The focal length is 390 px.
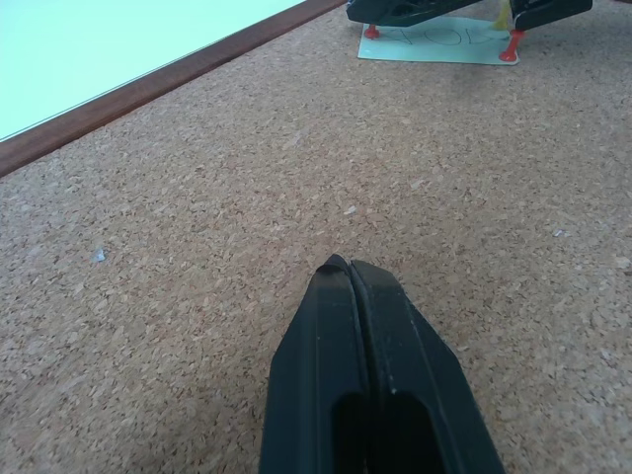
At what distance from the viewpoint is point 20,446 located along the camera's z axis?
82 mm

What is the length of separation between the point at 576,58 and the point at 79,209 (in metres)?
0.218

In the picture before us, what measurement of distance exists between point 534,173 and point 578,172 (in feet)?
0.048

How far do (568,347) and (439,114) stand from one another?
9.9 cm

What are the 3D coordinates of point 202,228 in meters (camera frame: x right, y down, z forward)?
(-0.035, -0.004, 0.119)

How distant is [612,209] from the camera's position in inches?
4.63

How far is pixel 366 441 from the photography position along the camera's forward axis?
6.2 cm

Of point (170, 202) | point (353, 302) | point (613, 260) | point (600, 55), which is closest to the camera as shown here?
point (353, 302)

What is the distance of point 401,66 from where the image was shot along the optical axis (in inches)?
7.01

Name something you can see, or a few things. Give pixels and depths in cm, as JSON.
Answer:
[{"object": "pale green note", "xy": [434, 43], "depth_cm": 19.1}]

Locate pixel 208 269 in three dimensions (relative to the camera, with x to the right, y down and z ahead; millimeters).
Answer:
(-30, 8, 110)

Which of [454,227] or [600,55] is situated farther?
[600,55]

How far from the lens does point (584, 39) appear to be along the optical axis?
18.8cm

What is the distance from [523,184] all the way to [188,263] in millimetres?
109

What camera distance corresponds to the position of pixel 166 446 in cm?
8.1

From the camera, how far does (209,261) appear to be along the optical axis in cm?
11.1

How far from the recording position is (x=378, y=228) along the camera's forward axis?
11.7 cm

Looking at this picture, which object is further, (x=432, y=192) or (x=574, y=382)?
(x=432, y=192)
